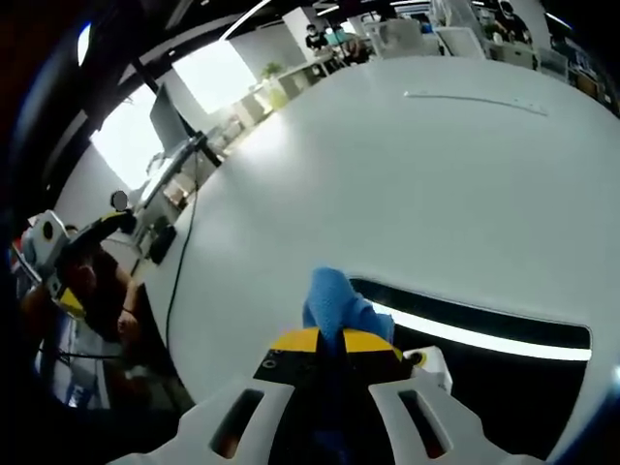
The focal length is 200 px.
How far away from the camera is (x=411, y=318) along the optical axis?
0.12 m

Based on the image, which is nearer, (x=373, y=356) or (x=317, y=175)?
(x=373, y=356)

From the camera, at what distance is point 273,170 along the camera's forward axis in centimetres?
32.2

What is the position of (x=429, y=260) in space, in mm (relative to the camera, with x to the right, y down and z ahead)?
(80, 17, 137)

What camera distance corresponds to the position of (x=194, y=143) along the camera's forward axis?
1.708 ft

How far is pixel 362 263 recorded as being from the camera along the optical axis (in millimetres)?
161

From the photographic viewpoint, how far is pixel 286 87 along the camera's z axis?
2.91 meters

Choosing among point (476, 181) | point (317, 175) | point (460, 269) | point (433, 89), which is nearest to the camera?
point (460, 269)

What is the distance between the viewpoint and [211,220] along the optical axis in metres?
0.33

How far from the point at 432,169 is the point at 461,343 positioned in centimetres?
16.7

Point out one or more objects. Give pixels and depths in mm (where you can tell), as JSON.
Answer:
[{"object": "large white table", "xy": [436, 184], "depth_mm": 171}, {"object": "dark rectangular mirror", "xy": [504, 373]}, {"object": "blue cleaning cloth", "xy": [334, 305], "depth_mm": 111}]

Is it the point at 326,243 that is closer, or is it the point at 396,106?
the point at 326,243

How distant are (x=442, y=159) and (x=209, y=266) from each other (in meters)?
0.32

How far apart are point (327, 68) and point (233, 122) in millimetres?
2389

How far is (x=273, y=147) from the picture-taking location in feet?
1.28

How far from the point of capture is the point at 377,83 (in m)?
0.42

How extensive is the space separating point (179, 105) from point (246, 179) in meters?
4.72

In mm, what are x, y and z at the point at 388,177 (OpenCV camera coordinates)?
(71, -63, 202)
